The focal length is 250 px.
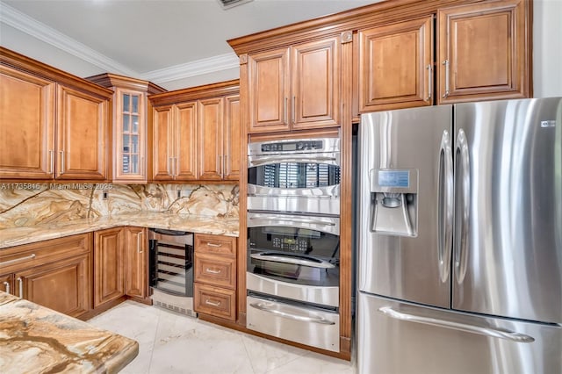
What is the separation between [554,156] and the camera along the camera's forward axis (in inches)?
45.6

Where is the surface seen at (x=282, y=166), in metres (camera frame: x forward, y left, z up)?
(1.92, -0.01, 0.16)

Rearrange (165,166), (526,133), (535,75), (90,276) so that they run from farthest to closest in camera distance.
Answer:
(165,166), (90,276), (535,75), (526,133)

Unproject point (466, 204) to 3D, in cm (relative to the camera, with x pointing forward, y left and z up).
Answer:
(128, -95, -9)

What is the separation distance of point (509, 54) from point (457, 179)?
86cm

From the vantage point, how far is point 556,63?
135cm

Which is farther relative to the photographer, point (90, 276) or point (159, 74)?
point (159, 74)

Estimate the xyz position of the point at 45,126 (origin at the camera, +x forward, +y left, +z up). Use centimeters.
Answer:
(219, 207, 53)

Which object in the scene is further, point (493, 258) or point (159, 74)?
point (159, 74)

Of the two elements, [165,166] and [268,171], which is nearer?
[268,171]

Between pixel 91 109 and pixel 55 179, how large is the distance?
2.61 ft

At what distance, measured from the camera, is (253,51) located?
2.02 metres

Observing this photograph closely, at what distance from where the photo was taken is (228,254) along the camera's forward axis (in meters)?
2.16

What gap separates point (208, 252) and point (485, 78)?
2368 mm

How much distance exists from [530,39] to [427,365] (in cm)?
194

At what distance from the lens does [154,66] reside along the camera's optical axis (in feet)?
10.5

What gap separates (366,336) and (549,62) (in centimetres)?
188

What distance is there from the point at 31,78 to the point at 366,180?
2808 mm

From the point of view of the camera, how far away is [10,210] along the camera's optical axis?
224 cm

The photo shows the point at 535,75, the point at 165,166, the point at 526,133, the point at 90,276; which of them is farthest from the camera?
the point at 165,166

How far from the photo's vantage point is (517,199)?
1203 mm

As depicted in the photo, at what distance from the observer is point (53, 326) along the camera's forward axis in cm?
66

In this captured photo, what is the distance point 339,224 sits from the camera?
1781 millimetres
